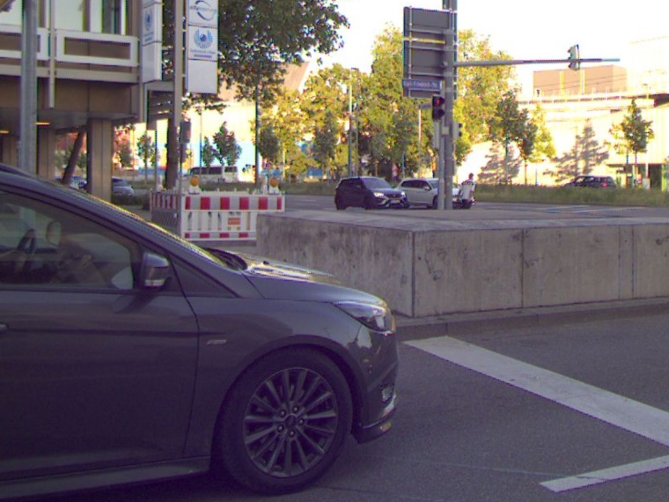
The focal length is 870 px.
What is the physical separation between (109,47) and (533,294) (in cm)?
2013

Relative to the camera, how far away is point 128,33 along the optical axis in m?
24.7

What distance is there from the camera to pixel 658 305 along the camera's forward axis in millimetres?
8671

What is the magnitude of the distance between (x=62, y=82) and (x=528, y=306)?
20044 mm

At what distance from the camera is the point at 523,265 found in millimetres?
8210

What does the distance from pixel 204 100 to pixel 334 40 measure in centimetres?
1821

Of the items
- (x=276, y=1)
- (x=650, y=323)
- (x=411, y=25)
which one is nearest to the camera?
(x=650, y=323)

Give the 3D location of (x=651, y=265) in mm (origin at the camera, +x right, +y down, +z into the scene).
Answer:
(3345, 144, 8996)

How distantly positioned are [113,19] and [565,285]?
2356 centimetres

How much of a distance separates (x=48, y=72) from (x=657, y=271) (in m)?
19.2

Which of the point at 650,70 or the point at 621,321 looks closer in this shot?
the point at 621,321

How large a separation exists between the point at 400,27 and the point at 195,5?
6.59 m

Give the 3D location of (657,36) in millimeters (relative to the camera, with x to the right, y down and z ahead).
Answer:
(28675, -18265, 74193)

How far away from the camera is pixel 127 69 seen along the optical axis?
24723 mm

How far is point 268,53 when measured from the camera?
46102mm

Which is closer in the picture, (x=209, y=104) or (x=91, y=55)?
(x=91, y=55)

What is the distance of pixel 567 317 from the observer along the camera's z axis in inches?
314

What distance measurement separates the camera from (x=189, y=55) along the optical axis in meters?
27.4

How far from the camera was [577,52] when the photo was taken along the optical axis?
30.7 meters

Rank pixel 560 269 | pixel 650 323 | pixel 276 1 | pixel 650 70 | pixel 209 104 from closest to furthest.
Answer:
pixel 650 323, pixel 560 269, pixel 276 1, pixel 209 104, pixel 650 70

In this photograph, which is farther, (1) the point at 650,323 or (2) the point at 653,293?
(2) the point at 653,293

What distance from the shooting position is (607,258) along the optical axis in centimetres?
876

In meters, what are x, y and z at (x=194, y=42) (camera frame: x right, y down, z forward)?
(-4.41, -6.41, 27.47)
